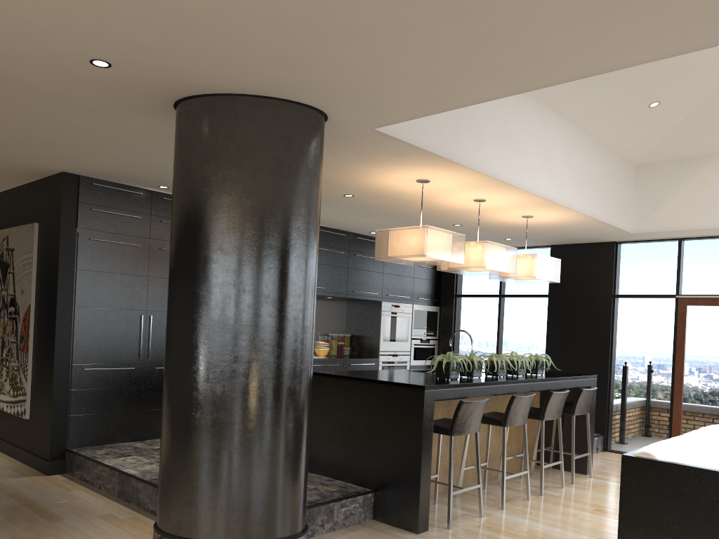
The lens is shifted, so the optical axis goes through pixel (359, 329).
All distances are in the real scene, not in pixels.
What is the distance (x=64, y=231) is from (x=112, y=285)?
25.1 inches

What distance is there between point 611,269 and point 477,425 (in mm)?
4227

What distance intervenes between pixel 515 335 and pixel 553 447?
258 cm

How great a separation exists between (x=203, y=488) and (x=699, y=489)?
284 centimetres

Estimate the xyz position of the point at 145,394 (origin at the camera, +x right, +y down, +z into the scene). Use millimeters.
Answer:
(-2141, 653, 6207)

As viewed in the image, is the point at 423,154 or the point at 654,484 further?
the point at 423,154

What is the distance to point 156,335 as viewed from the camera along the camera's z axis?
247 inches

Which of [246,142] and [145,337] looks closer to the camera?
[246,142]

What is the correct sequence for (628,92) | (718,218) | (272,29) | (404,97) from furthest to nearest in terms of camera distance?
(718,218) > (628,92) > (404,97) > (272,29)

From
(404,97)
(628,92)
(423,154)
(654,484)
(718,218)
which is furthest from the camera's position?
(718,218)

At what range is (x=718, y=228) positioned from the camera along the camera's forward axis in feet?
22.3

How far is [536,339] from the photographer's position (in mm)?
8842

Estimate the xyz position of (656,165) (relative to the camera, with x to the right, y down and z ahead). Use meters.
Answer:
(3.47, -1.90, 7.22)

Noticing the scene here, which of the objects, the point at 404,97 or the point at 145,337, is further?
the point at 145,337

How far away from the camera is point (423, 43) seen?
2.74m

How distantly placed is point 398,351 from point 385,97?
19.6 feet

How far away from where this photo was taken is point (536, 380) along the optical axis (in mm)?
5689

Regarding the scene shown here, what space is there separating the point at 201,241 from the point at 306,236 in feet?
1.95

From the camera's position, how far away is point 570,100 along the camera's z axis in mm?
5615

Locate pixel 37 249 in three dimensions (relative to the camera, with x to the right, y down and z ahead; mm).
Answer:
(-3070, -757, 5910)

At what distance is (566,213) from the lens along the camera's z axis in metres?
6.35

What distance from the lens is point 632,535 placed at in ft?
12.6

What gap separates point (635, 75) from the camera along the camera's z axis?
536 centimetres
